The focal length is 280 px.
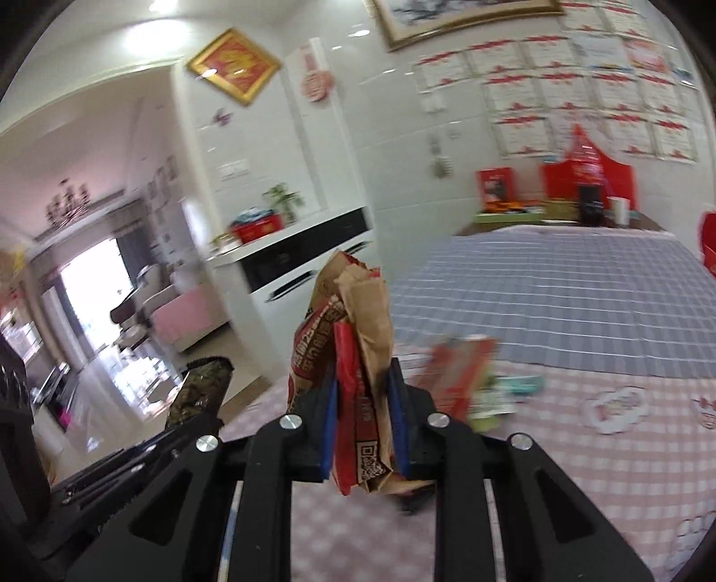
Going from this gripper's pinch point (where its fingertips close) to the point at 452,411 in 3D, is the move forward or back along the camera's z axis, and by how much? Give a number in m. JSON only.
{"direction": "forward", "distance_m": 0.082}

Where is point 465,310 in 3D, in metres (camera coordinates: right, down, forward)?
(0.183, 0.018, 0.458)

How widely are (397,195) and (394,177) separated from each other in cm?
10.2

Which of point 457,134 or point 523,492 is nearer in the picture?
point 523,492

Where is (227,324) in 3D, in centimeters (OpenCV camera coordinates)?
(-148.3, 27.3, 281.6)

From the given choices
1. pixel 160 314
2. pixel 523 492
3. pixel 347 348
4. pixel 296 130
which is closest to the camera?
pixel 523 492

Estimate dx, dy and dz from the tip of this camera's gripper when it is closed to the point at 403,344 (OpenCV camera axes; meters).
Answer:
(0.065, 0.032, 0.292)

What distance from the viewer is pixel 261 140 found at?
1.361 m

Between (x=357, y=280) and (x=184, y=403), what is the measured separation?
0.133m

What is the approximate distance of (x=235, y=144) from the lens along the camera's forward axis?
124.3 centimetres

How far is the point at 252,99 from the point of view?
1249 millimetres

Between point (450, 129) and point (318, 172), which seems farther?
point (318, 172)

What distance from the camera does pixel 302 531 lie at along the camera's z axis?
0.179m

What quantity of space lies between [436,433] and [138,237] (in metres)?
6.244

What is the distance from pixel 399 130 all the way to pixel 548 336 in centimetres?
133.1

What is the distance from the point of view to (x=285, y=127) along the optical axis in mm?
1468

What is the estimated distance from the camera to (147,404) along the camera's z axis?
1.704m

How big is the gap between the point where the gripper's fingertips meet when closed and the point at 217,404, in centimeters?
10.0

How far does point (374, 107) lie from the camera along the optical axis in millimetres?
1252

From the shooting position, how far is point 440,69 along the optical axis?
3.094 feet

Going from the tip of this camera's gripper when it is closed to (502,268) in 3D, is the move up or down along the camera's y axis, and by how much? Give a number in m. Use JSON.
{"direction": "up", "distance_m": 0.108}

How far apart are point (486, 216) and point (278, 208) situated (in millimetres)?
1088

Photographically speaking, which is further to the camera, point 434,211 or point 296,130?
point 296,130

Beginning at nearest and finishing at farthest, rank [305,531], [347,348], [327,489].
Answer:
[347,348] < [305,531] < [327,489]

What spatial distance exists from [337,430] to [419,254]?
1523mm

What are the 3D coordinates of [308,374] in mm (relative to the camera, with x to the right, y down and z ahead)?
(-25, 36, 130)

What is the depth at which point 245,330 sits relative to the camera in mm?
1386
